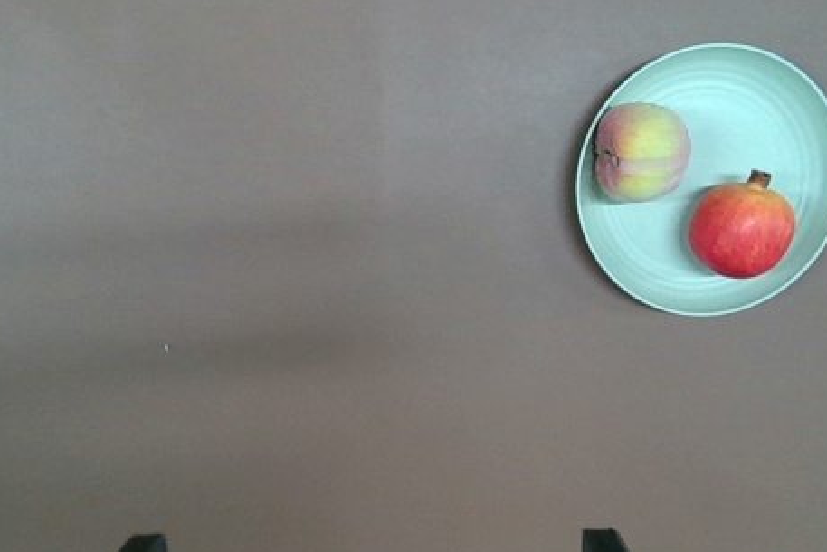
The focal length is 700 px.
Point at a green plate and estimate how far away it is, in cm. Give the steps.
Location: (753, 113)
Endpoints: (711, 44), (711, 314)
Size in pixels = 314 - 44 = 270 px
Actual size: about 22.8 cm
Depth = focal length * actual size / size in pixels = 700 * 22.8 / 270 = 59.1 cm
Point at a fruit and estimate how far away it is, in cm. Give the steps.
Location: (741, 230)
Endpoints: (698, 260), (783, 198)
Size in pixels = sqrt((783 - 698)^2 + (260 - 198)^2) = 105 px
Actual size: about 8.0 cm
Depth = focal length * actual size / size in pixels = 700 * 8.0 / 105 = 53.3 cm
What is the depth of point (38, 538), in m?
0.684
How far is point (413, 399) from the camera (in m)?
0.648
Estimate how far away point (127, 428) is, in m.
0.661
